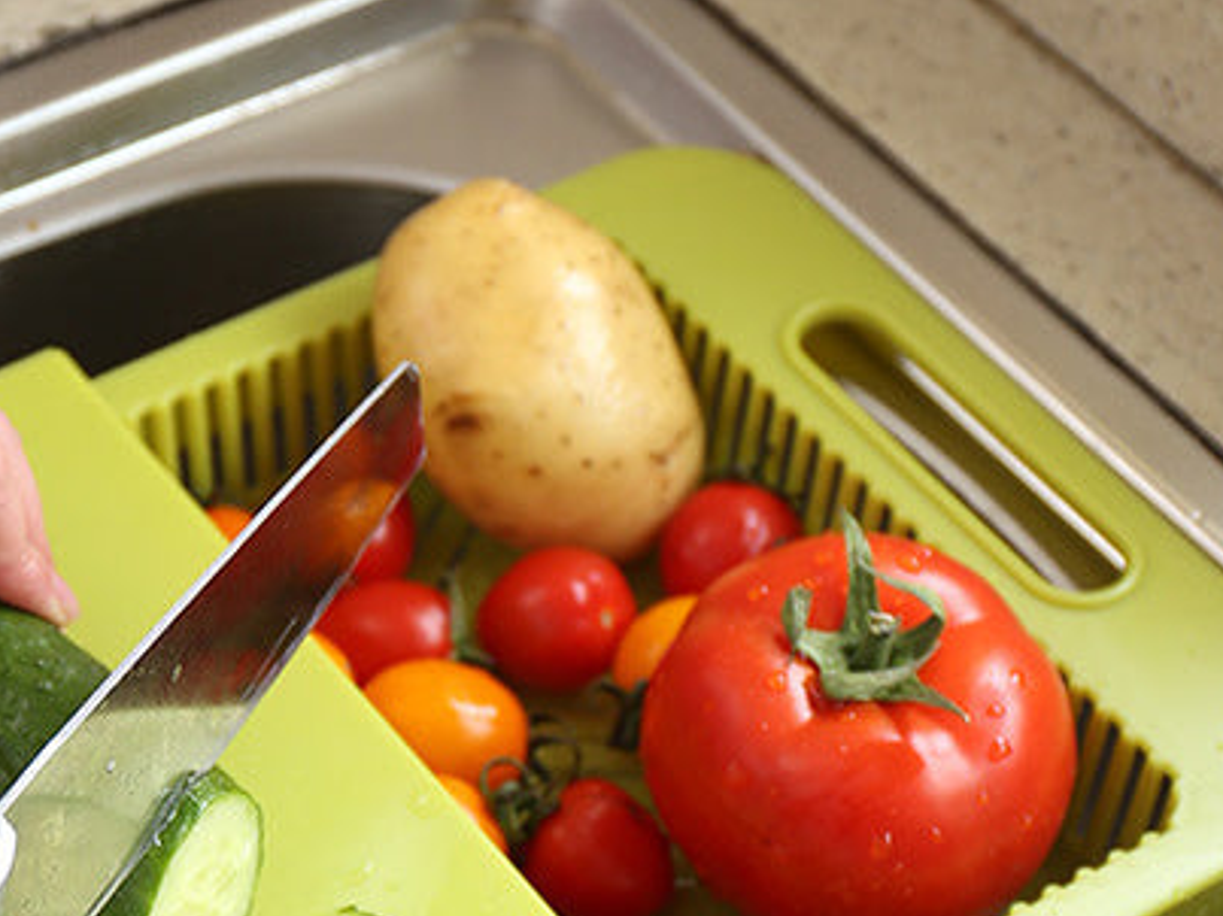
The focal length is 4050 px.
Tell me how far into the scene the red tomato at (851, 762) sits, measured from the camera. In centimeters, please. 75.2 centimeters
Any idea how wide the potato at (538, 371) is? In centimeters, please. 5.5 centimeters
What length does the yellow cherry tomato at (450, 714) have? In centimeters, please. 3.4 centimeters
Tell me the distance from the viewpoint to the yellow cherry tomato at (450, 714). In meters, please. 0.818 meters
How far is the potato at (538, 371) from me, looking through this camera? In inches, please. 32.3 inches
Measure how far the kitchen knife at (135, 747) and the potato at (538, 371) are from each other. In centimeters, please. 15.4 centimeters
